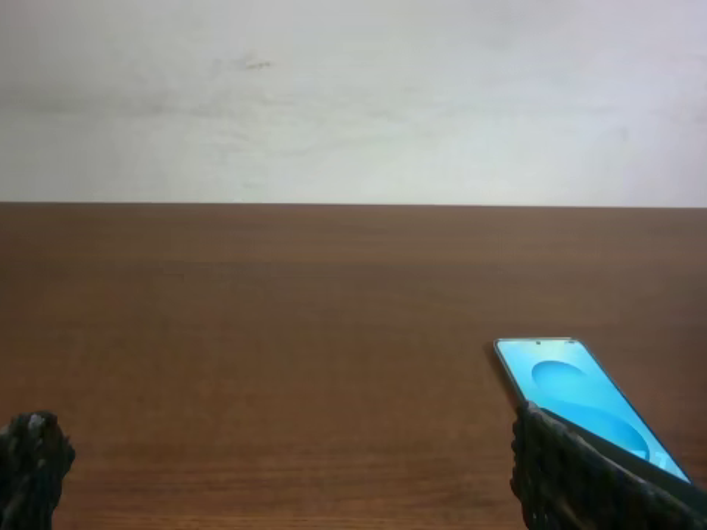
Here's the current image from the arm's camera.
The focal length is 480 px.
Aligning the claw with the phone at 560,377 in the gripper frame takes 19.0 cm to the right and 14.9 cm down.
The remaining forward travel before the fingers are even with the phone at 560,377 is 19.9 cm.
